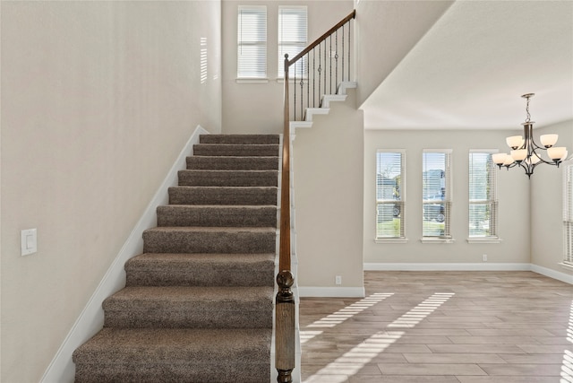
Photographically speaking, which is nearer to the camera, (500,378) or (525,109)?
(500,378)

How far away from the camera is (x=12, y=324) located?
1619mm

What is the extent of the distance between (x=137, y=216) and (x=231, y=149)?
1826mm

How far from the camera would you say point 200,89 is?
4953 mm

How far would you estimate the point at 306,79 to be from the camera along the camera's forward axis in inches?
241

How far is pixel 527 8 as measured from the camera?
225 centimetres

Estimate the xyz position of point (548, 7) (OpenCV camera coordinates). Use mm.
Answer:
(1595, -1118, 2215)

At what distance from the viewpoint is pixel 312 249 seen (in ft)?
17.1

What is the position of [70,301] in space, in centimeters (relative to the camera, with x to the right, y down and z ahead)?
(-122, 62, 205)

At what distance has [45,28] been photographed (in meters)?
1.80

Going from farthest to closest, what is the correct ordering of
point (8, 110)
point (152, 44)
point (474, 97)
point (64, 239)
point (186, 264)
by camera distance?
point (474, 97)
point (152, 44)
point (186, 264)
point (64, 239)
point (8, 110)

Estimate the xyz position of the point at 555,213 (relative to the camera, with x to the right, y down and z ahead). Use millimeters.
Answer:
(4691, 375, 6340)

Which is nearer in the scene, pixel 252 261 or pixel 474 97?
pixel 252 261

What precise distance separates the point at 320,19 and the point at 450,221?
442 cm

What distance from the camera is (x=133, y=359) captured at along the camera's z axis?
1.98 meters

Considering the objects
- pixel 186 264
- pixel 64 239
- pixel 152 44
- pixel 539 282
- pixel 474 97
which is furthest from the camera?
pixel 539 282

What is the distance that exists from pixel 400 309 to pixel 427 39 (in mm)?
3259

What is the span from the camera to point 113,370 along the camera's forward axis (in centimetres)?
198

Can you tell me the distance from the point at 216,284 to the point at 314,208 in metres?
2.83

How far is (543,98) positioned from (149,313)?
4.94 m

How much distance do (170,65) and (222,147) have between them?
118 centimetres

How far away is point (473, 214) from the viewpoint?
7023 mm

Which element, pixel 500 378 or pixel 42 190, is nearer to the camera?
pixel 42 190
